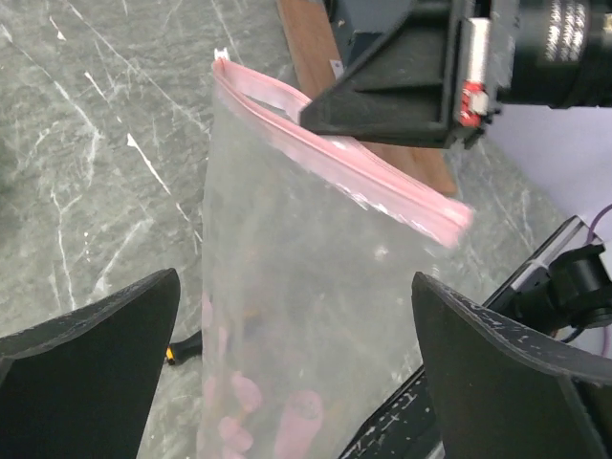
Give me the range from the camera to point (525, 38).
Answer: About 0.184 metres
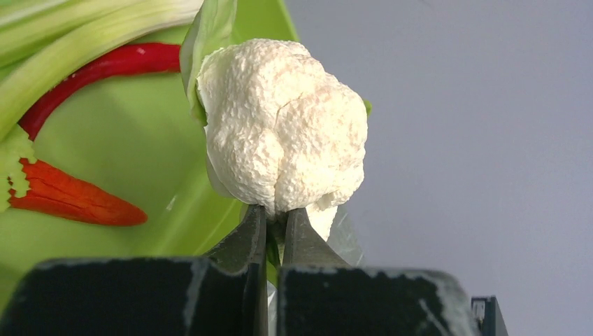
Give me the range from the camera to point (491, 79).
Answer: About 0.415 metres
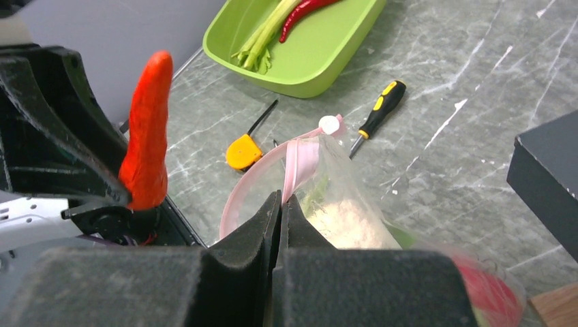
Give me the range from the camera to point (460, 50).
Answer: About 0.464 metres
